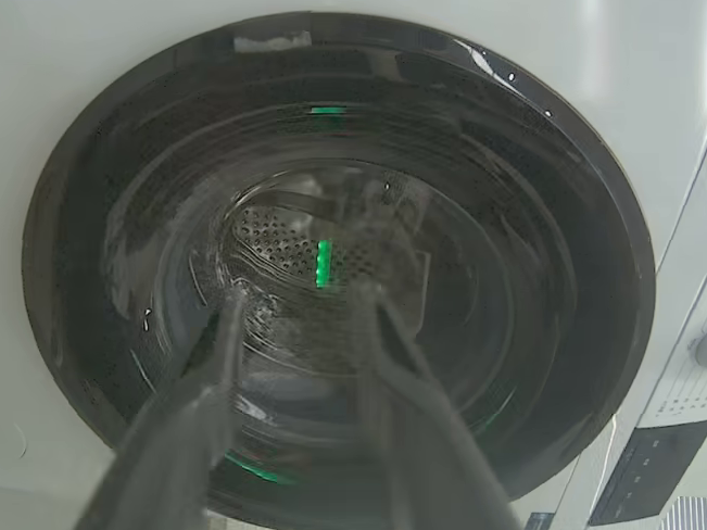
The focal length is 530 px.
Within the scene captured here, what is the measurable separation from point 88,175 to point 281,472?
13.37 inches

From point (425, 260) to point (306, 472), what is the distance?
0.25 m

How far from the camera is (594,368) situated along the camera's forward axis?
1.444ft

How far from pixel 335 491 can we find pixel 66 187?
1.232ft

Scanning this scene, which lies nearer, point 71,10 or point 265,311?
point 71,10

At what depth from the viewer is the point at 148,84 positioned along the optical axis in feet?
1.11

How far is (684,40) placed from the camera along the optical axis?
346 mm

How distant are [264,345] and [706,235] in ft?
1.28

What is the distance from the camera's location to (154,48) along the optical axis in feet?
1.18

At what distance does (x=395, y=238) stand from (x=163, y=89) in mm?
219

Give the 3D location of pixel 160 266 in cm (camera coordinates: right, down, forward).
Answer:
(-16.5, 0.1, 44.5)

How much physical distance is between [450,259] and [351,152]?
0.13 meters

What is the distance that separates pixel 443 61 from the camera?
12.96 inches

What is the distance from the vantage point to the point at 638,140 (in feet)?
1.24

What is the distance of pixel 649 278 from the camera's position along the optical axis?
1.305 ft

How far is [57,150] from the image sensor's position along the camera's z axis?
1.212ft

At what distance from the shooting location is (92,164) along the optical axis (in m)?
0.37

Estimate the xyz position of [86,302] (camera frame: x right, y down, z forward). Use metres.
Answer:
(-0.227, 0.032, 0.437)

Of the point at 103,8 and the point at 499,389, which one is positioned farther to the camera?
the point at 499,389

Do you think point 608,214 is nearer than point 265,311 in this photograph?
Yes

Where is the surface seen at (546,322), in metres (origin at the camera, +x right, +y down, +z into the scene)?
(0.150, 0.044, 0.429)
